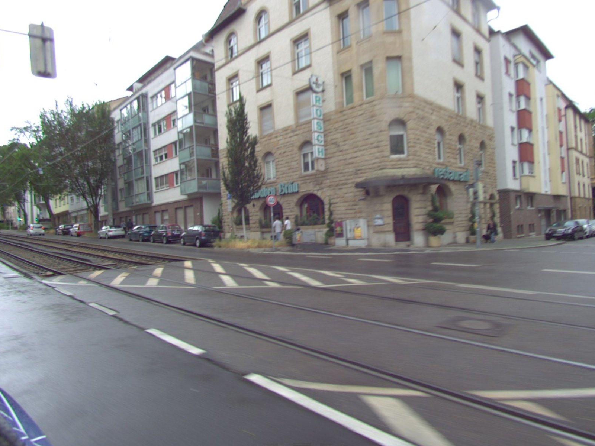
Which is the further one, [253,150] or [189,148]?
[189,148]

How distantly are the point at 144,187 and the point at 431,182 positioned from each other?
3173 cm

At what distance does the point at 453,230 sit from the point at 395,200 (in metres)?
5.27

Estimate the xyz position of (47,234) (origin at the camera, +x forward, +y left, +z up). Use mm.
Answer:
(58706, 39242, -1787)

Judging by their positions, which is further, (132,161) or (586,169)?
(586,169)

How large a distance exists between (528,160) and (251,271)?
101 ft

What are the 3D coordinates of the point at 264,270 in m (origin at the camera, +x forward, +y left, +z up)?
(12.32, 1.10, -1.53)

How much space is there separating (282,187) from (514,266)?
1630 centimetres

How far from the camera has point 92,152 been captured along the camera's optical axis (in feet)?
145

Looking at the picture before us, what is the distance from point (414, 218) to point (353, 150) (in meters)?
4.99

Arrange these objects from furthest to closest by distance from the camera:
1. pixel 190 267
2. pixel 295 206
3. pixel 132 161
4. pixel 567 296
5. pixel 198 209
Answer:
pixel 132 161 > pixel 198 209 > pixel 295 206 > pixel 190 267 > pixel 567 296

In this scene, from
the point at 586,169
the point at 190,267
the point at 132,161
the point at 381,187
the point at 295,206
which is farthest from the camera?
the point at 586,169

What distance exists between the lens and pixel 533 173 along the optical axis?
110 ft

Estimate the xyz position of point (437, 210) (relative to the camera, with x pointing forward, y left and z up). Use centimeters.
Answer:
(1911, -723, 65)

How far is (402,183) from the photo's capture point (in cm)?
1860

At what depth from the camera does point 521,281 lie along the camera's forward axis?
860 cm

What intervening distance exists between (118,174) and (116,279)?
138ft

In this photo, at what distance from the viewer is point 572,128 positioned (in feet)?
165

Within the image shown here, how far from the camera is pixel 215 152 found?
1339 inches

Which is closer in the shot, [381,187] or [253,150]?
[381,187]

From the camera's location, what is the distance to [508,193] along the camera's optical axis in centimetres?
2985

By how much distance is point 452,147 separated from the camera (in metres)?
22.6

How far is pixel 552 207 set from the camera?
37.2 metres
